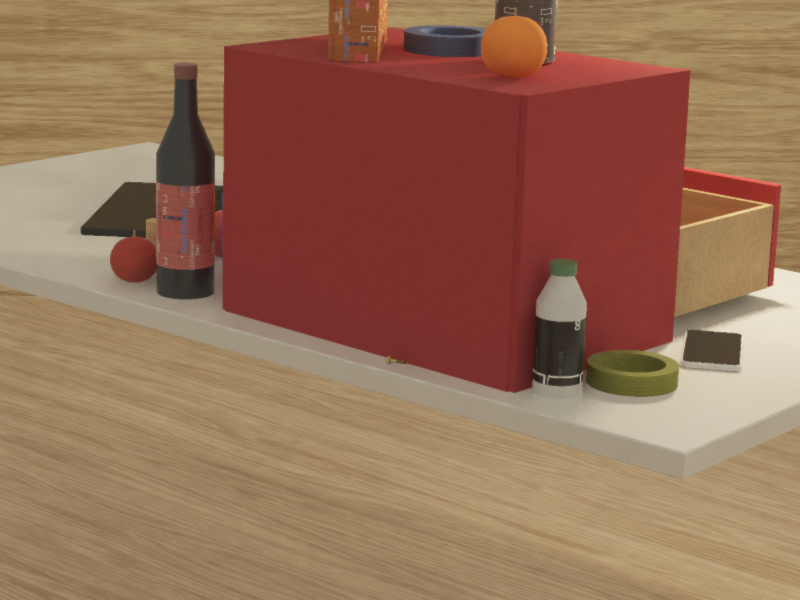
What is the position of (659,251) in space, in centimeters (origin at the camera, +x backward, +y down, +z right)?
(-242.7, -5.8, 31.3)

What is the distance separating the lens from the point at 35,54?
491.1 cm

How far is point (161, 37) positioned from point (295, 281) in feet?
8.536

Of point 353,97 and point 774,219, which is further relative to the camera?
point 774,219

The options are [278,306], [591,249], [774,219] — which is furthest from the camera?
[774,219]

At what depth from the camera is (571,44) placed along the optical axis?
5.131 metres

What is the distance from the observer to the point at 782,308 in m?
2.656

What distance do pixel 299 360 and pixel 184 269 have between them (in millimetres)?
267

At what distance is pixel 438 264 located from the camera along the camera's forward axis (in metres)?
2.303

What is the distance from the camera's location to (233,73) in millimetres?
2478

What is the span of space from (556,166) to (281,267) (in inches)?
16.33

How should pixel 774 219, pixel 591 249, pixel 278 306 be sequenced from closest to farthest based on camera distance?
pixel 591 249
pixel 278 306
pixel 774 219

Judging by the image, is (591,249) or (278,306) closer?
(591,249)

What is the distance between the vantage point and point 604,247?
92.10 inches

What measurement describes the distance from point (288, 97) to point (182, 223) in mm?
265

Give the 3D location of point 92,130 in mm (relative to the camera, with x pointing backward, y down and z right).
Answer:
(-4983, -420, -761)

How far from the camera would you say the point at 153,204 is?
310.8 cm

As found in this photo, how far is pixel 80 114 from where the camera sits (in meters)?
4.968

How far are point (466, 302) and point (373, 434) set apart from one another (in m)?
1.835

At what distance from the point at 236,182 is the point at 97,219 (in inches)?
21.54

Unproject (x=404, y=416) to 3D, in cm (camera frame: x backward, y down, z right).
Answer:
(-421.3, 24.4, 0.9)

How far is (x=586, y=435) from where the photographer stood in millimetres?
2160
